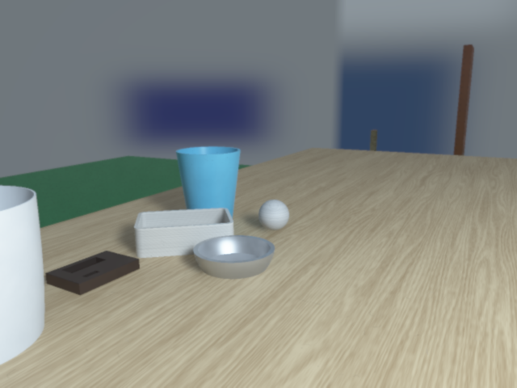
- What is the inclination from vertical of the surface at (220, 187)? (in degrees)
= 8
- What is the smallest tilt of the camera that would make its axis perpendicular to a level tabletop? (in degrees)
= 77
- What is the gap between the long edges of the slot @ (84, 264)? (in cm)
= 1.6
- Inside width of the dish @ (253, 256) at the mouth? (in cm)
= 7.4
